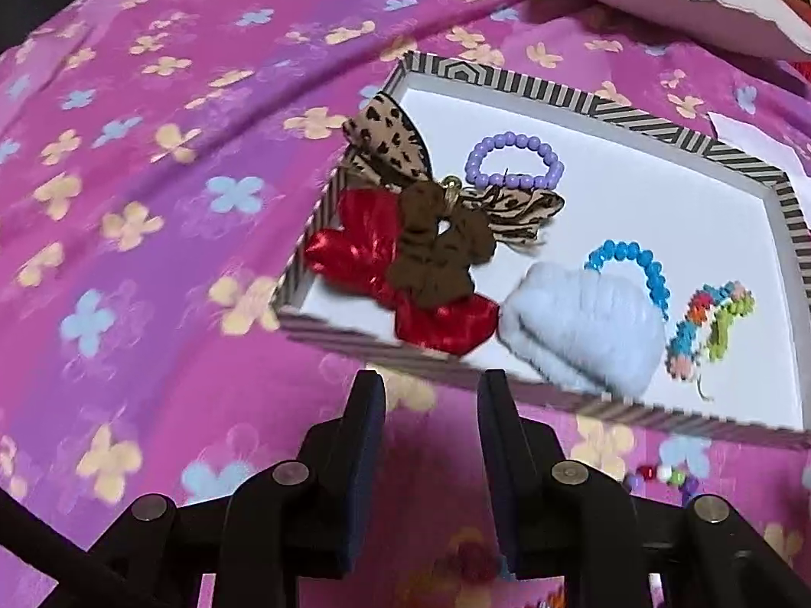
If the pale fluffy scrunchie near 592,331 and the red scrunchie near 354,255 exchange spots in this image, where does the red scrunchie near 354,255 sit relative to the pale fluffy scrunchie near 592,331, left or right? right
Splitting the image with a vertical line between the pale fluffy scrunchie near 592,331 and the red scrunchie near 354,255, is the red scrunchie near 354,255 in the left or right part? left
